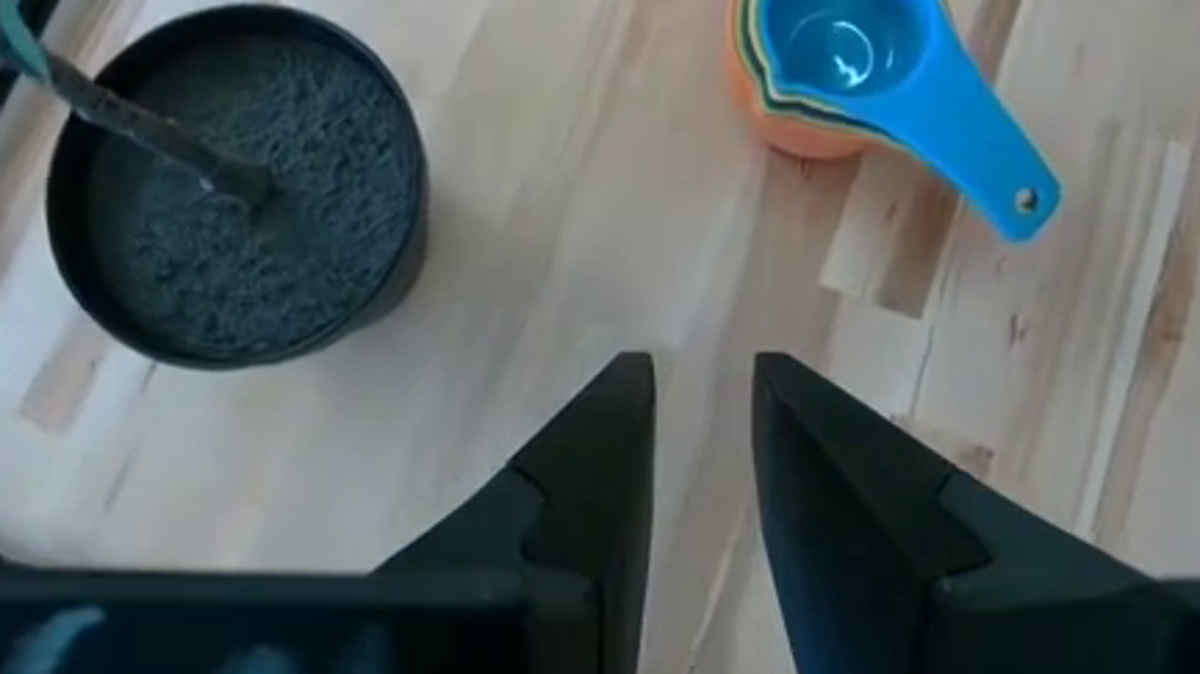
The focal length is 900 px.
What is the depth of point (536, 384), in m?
0.37
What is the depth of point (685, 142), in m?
0.39
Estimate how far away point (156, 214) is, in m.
0.30
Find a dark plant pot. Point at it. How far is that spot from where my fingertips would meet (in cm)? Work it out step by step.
Where the fingertips would meet: at (712, 397), depth ~ 11.0 cm
Dark plant pot: at (225, 287), depth ~ 29.4 cm
Forward = object depth - fingertip depth = 29.4 - 11.0 = 18.4 cm
Right of the fingertips ~ -14.2 cm
Down from the fingertips ~ -0.4 cm
Straight-line distance = sqrt(forward**2 + right**2 + down**2) = sqrt(18.4**2 + (-14.2)**2 + (-0.4)**2) = 23.2 cm
